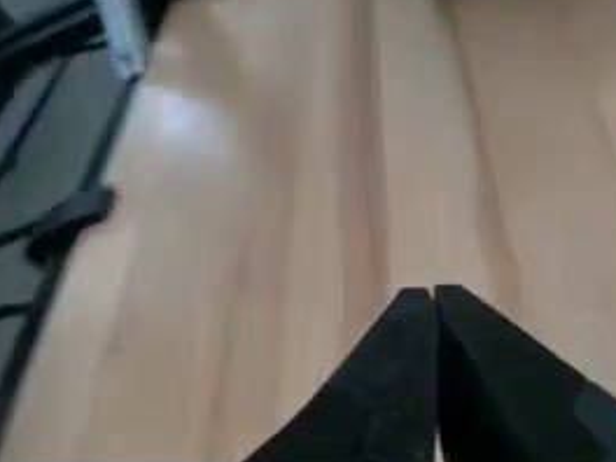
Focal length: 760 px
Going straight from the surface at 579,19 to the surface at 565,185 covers 108 millimeters.
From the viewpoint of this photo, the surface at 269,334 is 303 millimeters away.
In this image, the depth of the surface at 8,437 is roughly 337 millimeters.
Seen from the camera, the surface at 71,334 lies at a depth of 369 millimeters.
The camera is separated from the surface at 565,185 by 278 millimeters.
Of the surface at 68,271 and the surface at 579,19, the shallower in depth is the surface at 579,19.
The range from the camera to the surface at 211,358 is 309 millimeters.
